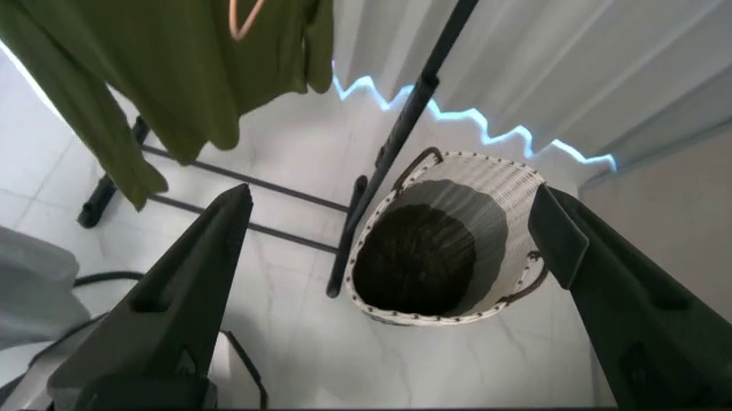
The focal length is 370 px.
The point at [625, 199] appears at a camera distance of 126.5 centimeters.
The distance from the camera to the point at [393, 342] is 109.4 centimeters.
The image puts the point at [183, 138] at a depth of 69.2 centimeters.
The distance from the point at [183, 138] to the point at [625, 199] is 135.6 centimeters.
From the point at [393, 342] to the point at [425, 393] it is 16.6 centimeters.
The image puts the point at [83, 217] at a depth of 101.8 centimeters.
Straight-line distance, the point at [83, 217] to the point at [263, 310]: 56.0 centimeters.
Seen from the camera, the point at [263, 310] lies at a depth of 105.9 centimeters.
